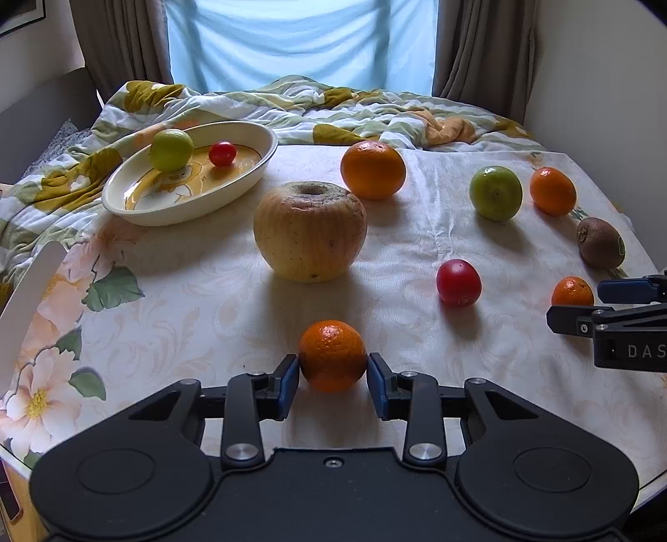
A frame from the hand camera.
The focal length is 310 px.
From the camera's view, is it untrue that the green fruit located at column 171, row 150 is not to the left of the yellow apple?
yes
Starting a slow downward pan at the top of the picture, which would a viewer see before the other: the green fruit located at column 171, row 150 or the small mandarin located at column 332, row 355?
the green fruit
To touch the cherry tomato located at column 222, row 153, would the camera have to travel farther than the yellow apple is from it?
yes
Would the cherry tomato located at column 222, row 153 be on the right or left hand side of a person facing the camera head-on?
right
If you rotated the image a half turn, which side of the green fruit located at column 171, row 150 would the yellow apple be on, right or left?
left
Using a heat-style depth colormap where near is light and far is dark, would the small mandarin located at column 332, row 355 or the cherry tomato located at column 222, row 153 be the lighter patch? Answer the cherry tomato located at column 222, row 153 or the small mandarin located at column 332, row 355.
the small mandarin
